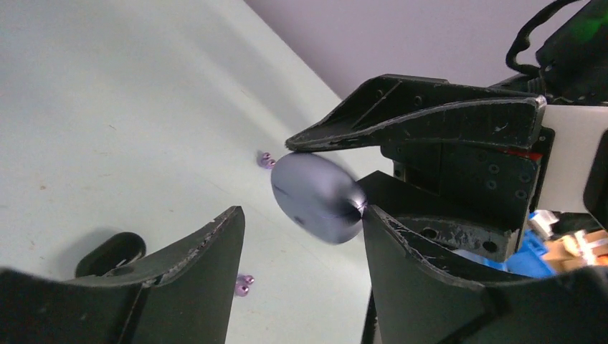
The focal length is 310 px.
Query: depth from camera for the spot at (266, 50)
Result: Approx. 67.2 centimetres.
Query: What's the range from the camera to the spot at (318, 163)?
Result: Approx. 16.1 centimetres.
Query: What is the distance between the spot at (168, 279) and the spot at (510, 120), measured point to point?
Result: Approx. 15.0 centimetres.
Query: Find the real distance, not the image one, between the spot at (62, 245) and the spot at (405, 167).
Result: Approx. 32.7 centimetres.
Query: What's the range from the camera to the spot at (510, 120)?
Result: Approx. 13.9 centimetres.
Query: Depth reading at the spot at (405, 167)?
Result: Approx. 21.9 centimetres.
